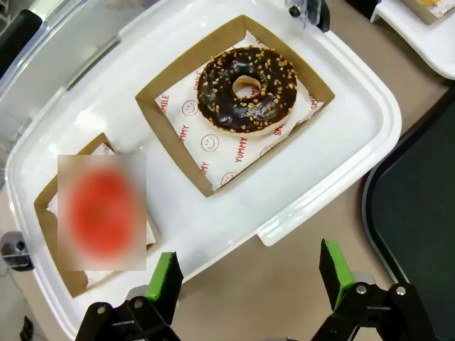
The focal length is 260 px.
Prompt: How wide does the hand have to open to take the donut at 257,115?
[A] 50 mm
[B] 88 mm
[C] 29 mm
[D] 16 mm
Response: B

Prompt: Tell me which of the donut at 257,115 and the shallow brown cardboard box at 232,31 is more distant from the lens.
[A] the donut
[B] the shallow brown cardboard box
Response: B

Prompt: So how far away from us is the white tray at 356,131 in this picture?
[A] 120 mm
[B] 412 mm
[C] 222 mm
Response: C

